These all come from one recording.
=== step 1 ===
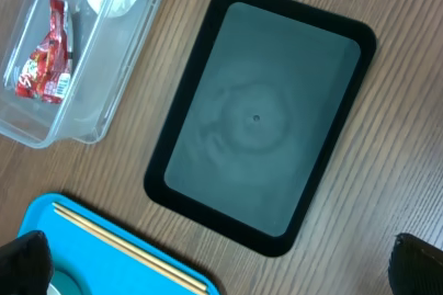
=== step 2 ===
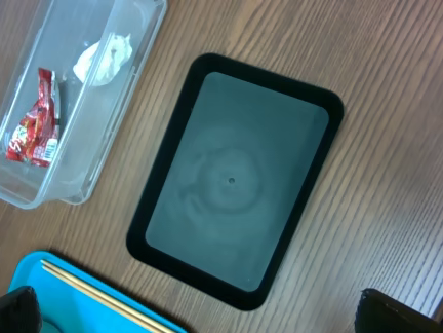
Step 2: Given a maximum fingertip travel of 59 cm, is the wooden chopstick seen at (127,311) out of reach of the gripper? No
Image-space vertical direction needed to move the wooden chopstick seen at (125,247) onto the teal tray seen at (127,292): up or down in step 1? down
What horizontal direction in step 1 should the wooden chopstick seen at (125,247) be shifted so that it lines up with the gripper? right
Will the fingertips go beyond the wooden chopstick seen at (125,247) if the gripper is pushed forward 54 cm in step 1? Yes
